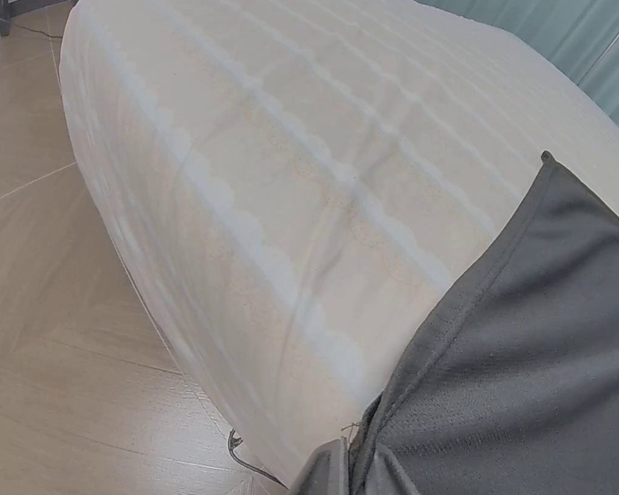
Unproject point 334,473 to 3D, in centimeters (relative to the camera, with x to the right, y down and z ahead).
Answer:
(0.5, 5.8, 6.9)

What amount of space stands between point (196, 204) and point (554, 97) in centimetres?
78.8

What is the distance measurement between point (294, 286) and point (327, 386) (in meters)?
0.053

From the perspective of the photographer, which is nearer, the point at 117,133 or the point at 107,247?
the point at 117,133

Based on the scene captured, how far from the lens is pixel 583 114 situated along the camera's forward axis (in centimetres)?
60.3

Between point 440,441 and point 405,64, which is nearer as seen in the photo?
point 440,441

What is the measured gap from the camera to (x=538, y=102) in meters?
0.468

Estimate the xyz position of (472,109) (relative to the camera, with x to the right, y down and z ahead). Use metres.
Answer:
(0.187, -0.168, 0.329)

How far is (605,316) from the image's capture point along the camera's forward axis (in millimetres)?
181

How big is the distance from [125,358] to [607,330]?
65.5 centimetres

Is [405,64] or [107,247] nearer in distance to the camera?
[405,64]

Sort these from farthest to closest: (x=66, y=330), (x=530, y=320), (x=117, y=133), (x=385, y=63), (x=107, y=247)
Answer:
(x=107, y=247) → (x=66, y=330) → (x=385, y=63) → (x=117, y=133) → (x=530, y=320)

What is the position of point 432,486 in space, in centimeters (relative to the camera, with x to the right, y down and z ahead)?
(5.1, 10.4, 10.7)

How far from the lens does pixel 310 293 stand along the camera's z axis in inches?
6.26

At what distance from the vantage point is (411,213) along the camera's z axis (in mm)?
201

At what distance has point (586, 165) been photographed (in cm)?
36.9

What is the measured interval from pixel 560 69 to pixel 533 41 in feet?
0.626

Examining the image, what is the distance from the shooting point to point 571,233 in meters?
0.224

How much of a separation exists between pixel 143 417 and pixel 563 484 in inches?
21.91

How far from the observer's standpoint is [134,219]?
279 millimetres

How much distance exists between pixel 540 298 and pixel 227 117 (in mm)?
251

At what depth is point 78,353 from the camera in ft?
1.553

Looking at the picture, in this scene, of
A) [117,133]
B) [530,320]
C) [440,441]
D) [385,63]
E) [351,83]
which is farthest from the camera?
[385,63]
